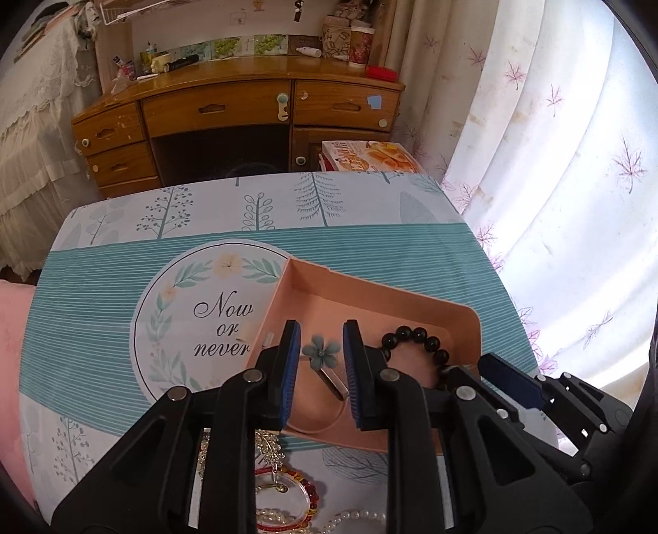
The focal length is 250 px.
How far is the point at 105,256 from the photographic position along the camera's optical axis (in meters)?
0.236

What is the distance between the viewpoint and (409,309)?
216mm

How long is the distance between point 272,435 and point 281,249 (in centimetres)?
18.4

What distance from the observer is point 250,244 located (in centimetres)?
27.0

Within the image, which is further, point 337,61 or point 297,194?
point 337,61

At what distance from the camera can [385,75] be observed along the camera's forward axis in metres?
0.606

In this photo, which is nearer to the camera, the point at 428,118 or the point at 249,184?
the point at 249,184

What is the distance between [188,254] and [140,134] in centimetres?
70.5

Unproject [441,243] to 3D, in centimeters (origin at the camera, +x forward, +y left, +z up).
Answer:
(30.1, -15.4, 1.8)

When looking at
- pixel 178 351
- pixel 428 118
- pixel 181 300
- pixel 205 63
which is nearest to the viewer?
pixel 178 351

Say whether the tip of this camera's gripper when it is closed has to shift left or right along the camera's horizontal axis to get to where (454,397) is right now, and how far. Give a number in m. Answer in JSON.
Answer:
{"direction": "right", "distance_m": 0.041}

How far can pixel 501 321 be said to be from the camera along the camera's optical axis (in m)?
0.237

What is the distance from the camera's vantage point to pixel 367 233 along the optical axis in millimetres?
298

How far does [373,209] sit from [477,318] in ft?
0.637

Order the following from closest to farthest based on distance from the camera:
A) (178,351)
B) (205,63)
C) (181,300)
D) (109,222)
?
(178,351)
(181,300)
(109,222)
(205,63)

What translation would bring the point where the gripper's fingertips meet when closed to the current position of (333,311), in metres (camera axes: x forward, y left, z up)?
(0.099, -0.011, -0.015)

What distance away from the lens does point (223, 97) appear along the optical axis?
0.596 metres

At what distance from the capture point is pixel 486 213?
1.453 ft

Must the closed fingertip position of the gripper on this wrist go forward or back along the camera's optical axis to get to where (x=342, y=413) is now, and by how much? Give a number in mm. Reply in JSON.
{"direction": "forward", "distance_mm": 43}

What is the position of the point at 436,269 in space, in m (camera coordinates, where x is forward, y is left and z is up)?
(0.274, -0.133, -0.013)

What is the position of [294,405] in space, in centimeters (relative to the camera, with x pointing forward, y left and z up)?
(17.4, 2.2, -11.6)

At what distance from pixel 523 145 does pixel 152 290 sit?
58.5 cm

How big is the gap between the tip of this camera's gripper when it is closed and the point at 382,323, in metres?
0.114

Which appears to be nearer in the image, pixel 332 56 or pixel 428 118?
pixel 428 118

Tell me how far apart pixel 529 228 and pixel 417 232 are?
0.755 ft

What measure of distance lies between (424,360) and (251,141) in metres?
0.788

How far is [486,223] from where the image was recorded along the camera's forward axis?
45.5 centimetres
